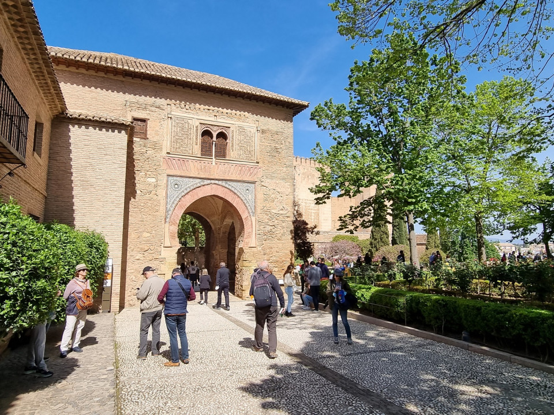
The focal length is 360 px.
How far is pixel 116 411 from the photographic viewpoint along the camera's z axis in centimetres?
423

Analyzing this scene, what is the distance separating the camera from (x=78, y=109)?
40.8ft

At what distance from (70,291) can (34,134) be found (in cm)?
505

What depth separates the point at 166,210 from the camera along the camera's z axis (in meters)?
13.4

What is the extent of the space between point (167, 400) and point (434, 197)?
1213cm

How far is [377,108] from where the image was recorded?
1516 centimetres

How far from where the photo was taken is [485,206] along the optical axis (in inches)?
620

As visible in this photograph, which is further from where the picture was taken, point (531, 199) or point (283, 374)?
point (531, 199)

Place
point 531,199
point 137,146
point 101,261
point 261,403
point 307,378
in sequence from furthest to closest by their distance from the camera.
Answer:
1. point 531,199
2. point 137,146
3. point 101,261
4. point 307,378
5. point 261,403

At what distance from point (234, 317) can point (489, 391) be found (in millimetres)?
7124

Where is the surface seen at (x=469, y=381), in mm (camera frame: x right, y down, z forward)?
(2721, 2468, 5113)

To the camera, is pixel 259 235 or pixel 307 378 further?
pixel 259 235

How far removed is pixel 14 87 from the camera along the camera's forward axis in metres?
7.38

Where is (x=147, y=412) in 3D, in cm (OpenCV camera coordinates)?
(-150, 239, 420)

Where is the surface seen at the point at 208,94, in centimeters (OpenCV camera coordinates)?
(-279, -459, 1463)

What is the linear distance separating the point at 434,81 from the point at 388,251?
24381mm

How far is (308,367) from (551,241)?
19.4 m

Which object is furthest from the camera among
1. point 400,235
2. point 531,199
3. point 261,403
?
point 400,235

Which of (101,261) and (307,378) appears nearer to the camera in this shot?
(307,378)

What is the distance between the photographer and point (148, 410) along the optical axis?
14.0 feet

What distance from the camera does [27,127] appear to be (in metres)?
7.25

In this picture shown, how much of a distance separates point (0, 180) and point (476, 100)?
1843 cm

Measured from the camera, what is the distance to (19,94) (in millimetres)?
7723
